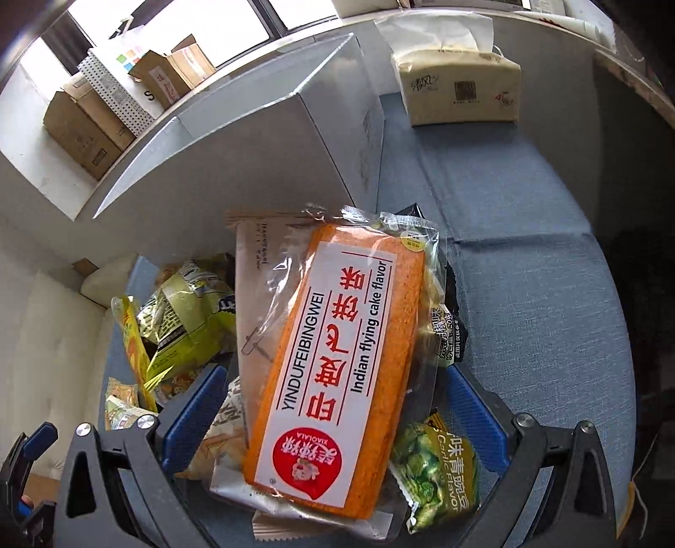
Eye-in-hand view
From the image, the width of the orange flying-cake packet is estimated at 2 inches.
